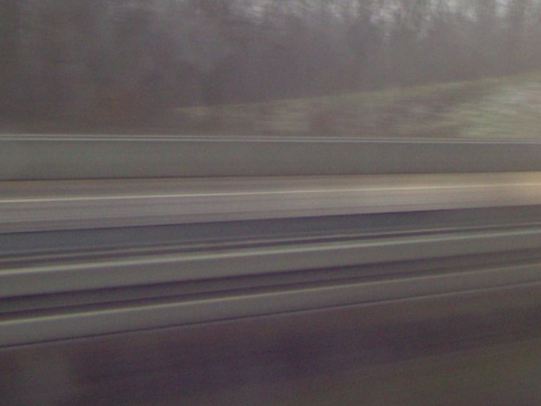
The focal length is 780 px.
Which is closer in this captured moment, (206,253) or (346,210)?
(206,253)

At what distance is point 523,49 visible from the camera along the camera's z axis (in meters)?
41.3

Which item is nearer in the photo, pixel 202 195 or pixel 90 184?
pixel 90 184

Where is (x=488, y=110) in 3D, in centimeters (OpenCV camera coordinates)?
(1188, -483, 4226)

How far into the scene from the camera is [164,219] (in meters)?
4.37

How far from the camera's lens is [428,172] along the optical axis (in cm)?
464

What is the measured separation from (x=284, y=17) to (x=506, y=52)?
46.6 feet

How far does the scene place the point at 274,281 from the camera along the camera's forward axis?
3937 millimetres

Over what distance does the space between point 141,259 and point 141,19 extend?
43535 mm

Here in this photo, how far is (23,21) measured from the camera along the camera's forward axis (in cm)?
3144

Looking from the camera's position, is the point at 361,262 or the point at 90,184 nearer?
the point at 90,184

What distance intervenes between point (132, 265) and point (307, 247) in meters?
0.96

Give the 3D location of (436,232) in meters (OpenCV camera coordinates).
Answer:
(0.96, 0.16, 4.58)

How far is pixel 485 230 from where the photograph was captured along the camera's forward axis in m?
4.67

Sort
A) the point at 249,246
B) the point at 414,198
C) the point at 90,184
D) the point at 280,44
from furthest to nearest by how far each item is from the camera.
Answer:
the point at 280,44 → the point at 414,198 → the point at 249,246 → the point at 90,184

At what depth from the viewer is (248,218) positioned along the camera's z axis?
14.1ft

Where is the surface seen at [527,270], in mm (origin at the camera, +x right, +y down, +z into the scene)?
(1573, 393, 4862)

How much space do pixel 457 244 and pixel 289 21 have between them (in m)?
45.6

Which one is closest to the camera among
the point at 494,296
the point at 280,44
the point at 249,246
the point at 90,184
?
the point at 90,184

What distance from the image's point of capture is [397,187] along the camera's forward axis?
15.7ft

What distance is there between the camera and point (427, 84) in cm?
6016

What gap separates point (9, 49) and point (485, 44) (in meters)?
24.5

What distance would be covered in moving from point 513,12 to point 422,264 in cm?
3981
